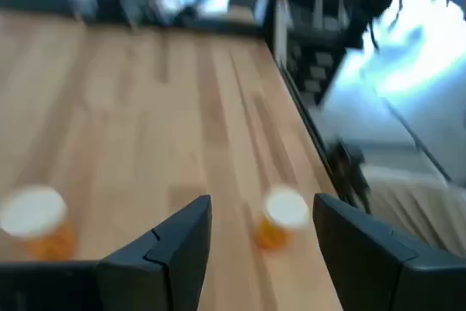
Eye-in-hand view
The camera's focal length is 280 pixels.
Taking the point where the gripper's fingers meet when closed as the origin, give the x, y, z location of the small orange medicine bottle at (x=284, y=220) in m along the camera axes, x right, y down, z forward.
(0.035, 0.041, 0.158)

